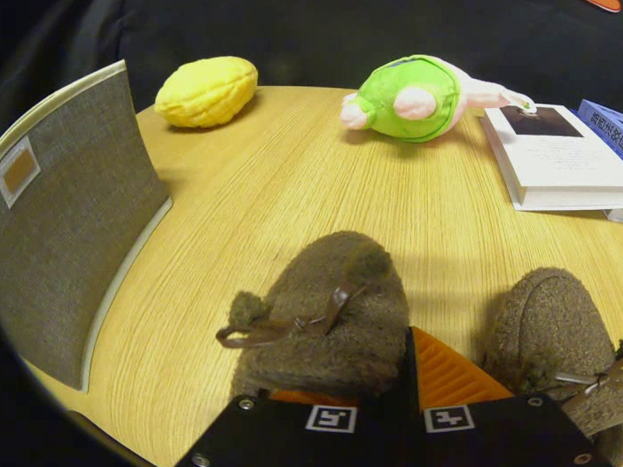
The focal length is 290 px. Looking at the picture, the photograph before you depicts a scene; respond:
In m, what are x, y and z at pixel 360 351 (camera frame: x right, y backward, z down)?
(0.016, -0.105, 0.053)

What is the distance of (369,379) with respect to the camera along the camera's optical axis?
3.68 inches

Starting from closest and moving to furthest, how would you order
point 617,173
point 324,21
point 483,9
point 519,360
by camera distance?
point 519,360 → point 617,173 → point 483,9 → point 324,21

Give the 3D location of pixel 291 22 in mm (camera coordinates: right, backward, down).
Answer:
(-91, -493, -533)

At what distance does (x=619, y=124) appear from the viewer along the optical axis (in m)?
0.20

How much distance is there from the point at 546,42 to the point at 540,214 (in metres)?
0.49

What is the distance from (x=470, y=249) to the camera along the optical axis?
22.2 centimetres

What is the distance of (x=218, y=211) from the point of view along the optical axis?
0.964ft

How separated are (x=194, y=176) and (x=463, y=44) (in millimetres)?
571

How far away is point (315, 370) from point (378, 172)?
261 millimetres

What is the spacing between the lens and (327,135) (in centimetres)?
37.5

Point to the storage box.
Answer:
(61, 227)

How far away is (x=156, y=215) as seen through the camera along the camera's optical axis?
0.933 feet

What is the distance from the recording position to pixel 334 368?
97 millimetres

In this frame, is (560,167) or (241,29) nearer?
(560,167)

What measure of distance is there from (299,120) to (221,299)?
1.072 feet

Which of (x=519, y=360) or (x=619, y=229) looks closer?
(x=519, y=360)

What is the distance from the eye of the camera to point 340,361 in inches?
3.95
